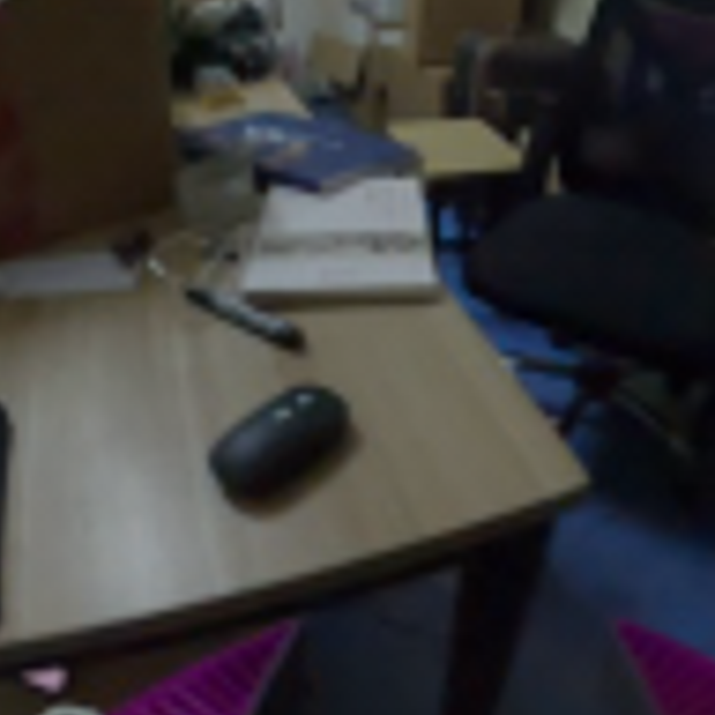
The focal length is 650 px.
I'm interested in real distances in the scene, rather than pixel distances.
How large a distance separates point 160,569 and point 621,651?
0.304 metres

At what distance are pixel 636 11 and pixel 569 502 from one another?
127.8cm

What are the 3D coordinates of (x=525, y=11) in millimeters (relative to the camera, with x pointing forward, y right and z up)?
(2242, 616, 1370)

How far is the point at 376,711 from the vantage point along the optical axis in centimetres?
92.3

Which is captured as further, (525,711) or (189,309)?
(525,711)

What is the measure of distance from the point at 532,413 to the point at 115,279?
43.2 centimetres

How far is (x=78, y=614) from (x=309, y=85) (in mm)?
2985

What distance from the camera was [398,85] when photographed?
2.391 metres

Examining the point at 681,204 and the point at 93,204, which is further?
the point at 681,204

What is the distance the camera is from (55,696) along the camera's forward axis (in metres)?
0.562

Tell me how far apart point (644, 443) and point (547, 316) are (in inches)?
20.85

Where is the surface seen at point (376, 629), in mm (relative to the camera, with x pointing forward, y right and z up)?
(1043, 23, -461)

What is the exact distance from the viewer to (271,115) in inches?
37.60

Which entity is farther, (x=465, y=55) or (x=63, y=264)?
(x=465, y=55)

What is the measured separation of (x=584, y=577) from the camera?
1.096 m

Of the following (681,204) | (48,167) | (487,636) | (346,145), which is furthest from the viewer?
(681,204)

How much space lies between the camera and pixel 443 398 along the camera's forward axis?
0.474 meters

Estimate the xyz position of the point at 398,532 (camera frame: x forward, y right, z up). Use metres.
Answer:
(0.384, 0.023, -0.105)

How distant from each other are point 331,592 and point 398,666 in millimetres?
708

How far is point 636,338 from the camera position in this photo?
96.3 cm

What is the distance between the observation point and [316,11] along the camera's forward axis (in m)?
3.151

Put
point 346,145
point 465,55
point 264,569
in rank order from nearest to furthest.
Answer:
point 264,569
point 346,145
point 465,55

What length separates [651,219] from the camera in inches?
49.28
